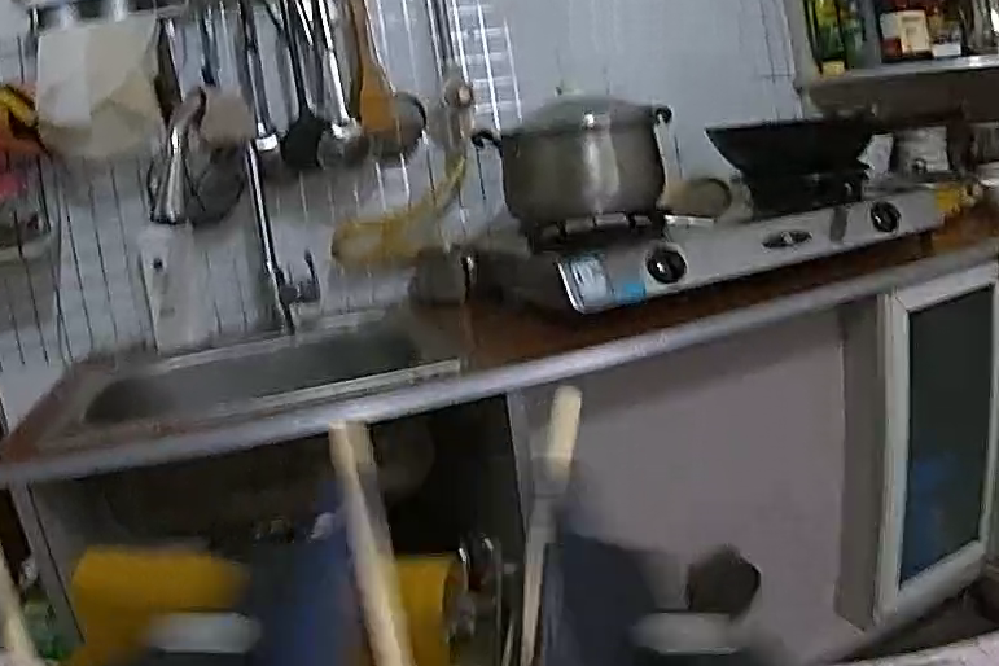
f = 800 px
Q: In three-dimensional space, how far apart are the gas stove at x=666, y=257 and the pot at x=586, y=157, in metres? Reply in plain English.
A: I'd say 0.188 m.
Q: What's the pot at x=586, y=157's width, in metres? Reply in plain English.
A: That'd be about 0.232 m.
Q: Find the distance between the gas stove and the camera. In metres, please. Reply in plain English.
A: It's roughly 1.007 m from the lens.
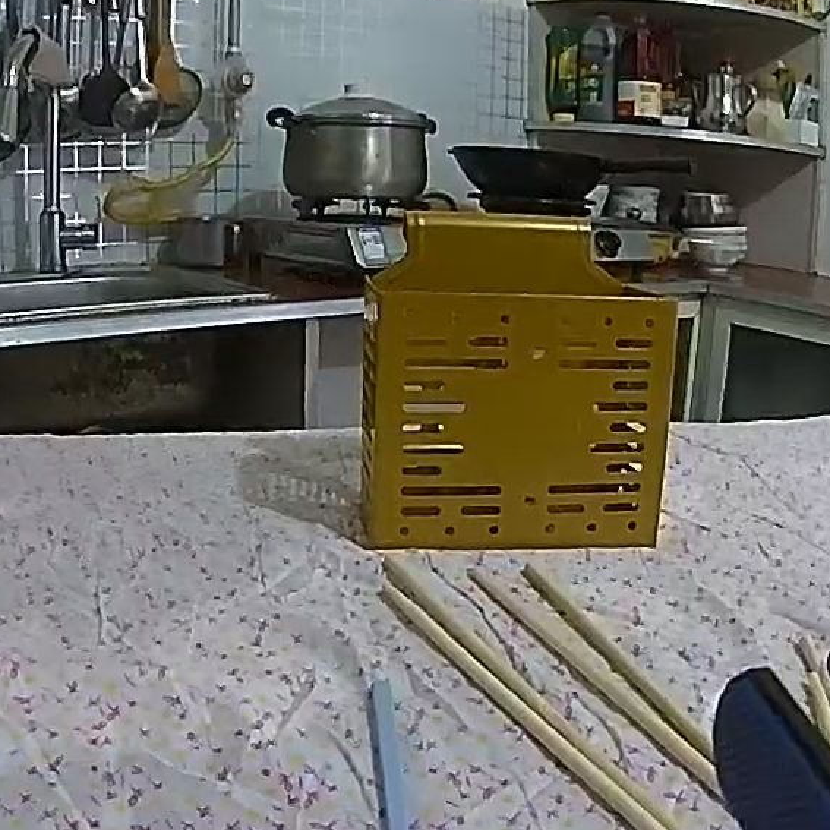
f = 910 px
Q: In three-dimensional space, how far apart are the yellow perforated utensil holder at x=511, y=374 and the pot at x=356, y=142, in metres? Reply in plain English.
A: I'd say 1.066 m.
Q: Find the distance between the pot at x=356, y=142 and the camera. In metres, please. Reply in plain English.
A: It's roughly 1.397 m from the lens.
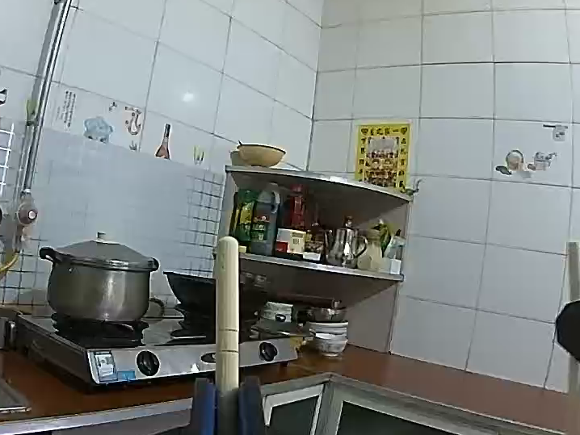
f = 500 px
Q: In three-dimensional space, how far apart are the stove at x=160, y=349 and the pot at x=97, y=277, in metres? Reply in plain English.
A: I'd say 0.209 m.
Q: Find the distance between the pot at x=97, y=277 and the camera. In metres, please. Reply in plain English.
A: It's roughly 1.068 m from the lens.
